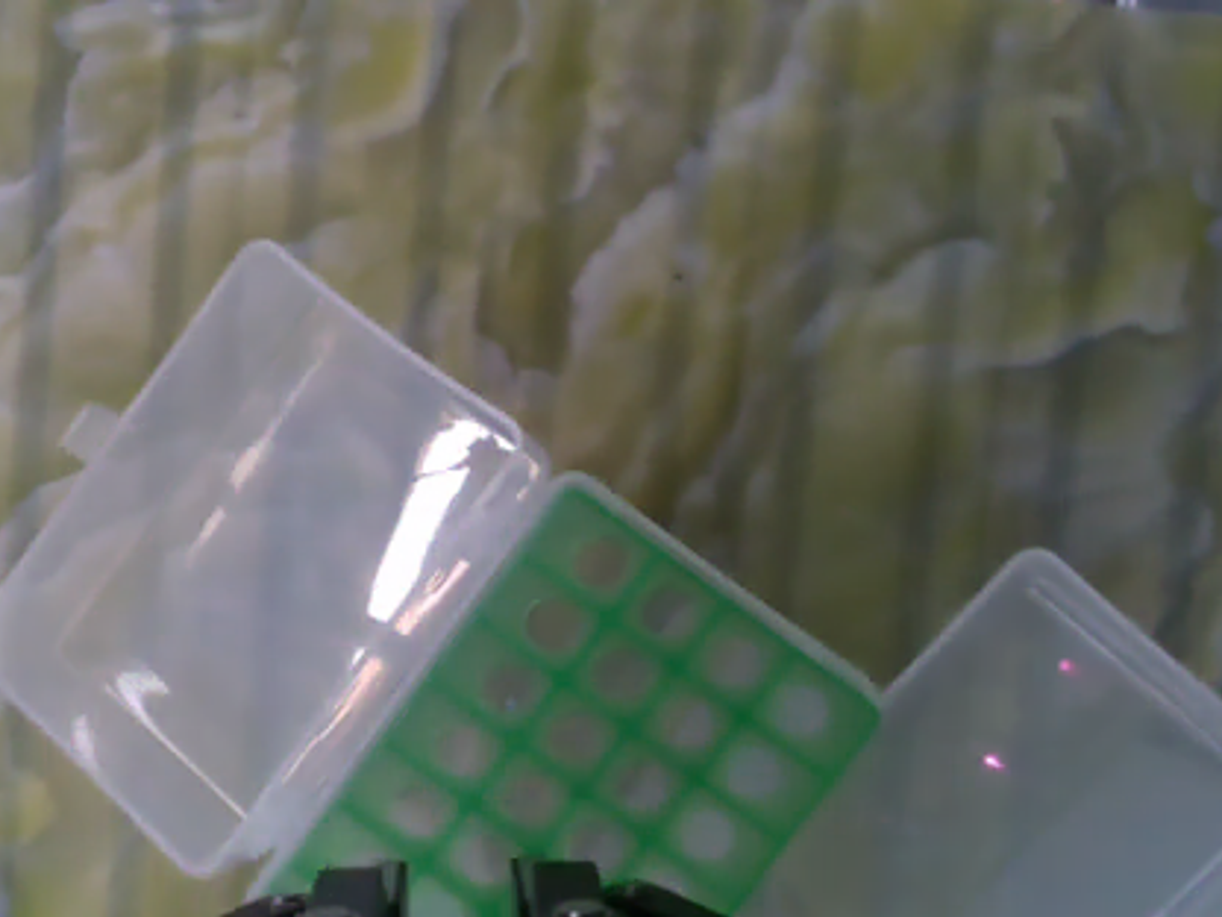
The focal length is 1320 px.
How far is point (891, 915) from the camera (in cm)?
41.5
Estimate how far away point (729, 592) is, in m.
0.279
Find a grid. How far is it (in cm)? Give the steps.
Location: (630, 733)
Edges: (425, 677), (740, 903)
Apparent size = √((740 − 425)² + (903 − 677)²) = 388 px
True size ≈ 8.3 cm
Depth = focal length × true size / apparent size = 1320 × 8.3 / 388 = 28.2 cm
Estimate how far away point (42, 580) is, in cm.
41.9
